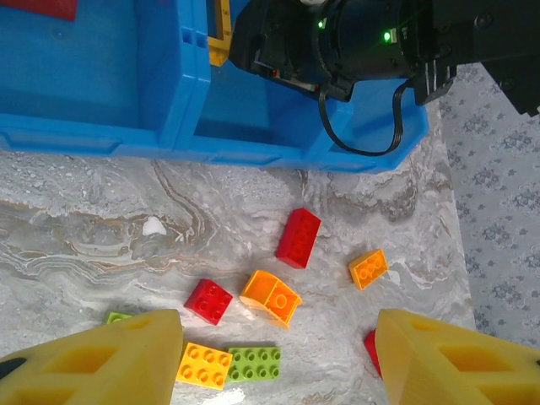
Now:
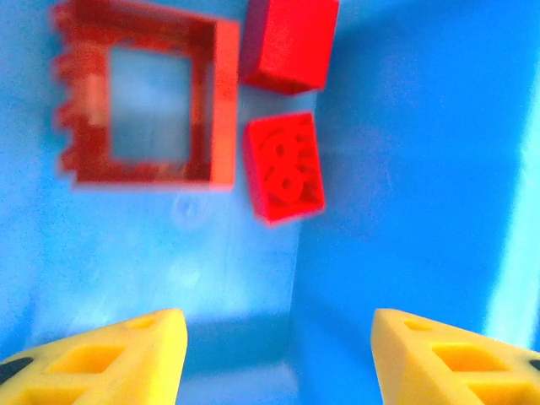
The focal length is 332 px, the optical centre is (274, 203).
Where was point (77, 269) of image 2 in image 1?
out of view
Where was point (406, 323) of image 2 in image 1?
on the gripper
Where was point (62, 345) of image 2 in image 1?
on the gripper
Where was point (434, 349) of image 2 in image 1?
on the gripper
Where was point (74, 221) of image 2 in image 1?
out of view
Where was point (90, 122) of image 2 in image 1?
out of view
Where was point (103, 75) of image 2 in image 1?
out of view
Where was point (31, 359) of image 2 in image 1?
on the gripper
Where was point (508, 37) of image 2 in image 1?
out of view
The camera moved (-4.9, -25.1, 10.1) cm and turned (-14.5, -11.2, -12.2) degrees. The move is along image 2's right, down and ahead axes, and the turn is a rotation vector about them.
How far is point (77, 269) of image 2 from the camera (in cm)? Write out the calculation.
Same point in image 1: out of view, so can't triangulate
Depth by eye ≈ 14.4 cm
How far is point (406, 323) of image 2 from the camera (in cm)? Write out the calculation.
Same point in image 1: it moves with the camera, so can't triangulate
Depth by eye ≈ 7.9 cm
